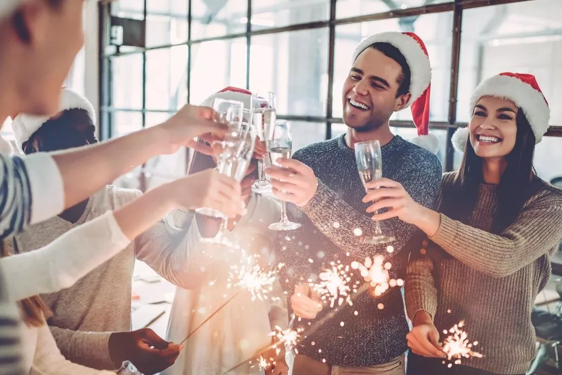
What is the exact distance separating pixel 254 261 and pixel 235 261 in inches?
2.4

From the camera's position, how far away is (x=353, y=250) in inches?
52.8

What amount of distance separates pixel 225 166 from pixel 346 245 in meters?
0.58

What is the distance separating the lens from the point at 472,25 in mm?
1912

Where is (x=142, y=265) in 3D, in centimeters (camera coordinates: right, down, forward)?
(-108, 60, 377)

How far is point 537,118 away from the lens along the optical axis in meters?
1.36

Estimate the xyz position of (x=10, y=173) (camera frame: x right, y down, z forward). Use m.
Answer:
(-0.38, -0.02, 0.68)

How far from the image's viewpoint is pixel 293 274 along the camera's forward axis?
151 cm

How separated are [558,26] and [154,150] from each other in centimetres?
174

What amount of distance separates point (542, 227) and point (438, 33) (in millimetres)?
1294

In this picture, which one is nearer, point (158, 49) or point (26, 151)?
point (26, 151)

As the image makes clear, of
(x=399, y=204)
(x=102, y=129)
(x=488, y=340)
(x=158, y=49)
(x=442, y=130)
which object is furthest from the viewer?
(x=102, y=129)

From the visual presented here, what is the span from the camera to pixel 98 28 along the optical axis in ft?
16.6

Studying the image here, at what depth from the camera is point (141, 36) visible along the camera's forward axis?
429cm

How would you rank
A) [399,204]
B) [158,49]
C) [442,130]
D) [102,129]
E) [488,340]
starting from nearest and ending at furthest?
[399,204]
[488,340]
[442,130]
[158,49]
[102,129]

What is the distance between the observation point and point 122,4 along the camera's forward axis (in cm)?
482

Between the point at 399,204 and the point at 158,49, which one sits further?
the point at 158,49

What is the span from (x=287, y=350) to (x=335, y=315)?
0.26 meters

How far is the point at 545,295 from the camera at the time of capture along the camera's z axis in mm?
2084

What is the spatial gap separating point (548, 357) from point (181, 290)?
54.9 inches

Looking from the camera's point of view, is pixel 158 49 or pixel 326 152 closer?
pixel 326 152

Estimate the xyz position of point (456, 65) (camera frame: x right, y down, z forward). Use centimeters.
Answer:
(65, -45, 184)

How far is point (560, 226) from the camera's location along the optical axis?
4.18 feet
